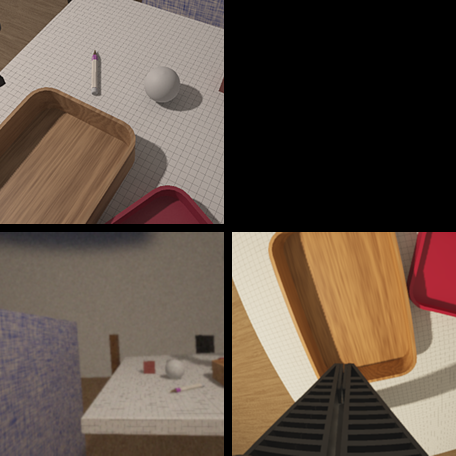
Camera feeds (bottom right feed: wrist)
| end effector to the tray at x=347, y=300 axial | 21.2 cm |
